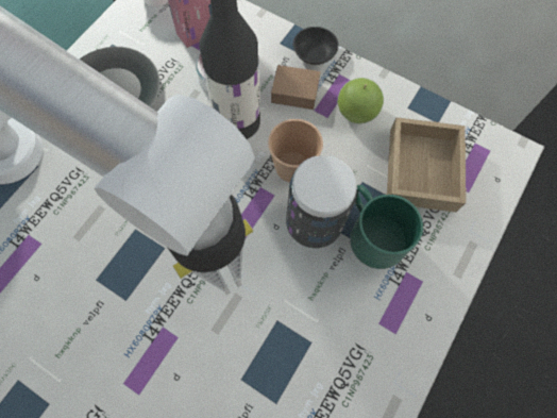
Q: Of the two, point (168, 241) and the cup at (293, 146), which one is farther back? Reply in plain English.
A: Checking point (168, 241) against the cup at (293, 146), the farther from the camera turns out to be the cup at (293, 146).
Q: Distance of the cup at (293, 146) relative to the bowl at (316, 45)? Roughly is fine. Reply in plain English.
A: The real-world distance between the bowl at (316, 45) and the cup at (293, 146) is approximately 22cm.
Q: Going by depth from the camera, is the bowl at (316, 45) the nearer one relative to point (533, 372)? True or false?
A: True.
